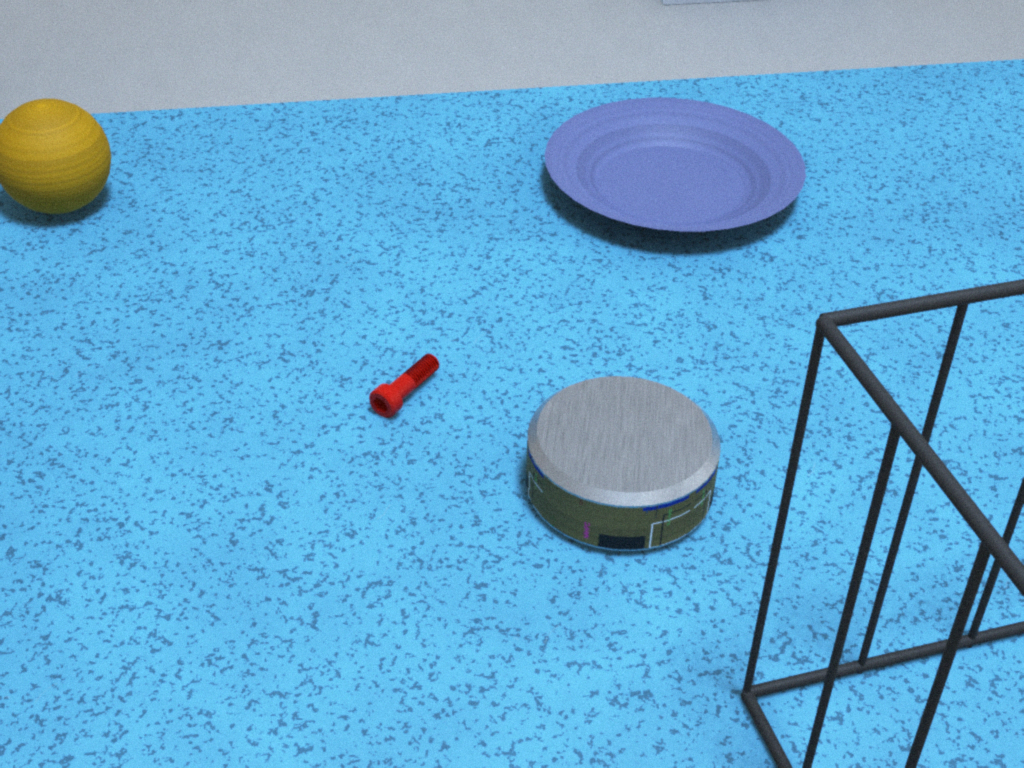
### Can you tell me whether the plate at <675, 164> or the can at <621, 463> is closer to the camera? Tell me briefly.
The can, I think.

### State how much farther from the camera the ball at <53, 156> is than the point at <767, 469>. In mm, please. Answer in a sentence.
The ball at <53, 156> is farther by 110 millimeters.

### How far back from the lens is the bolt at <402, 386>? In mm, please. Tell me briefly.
Roughly 666 millimeters from the viewpoint.

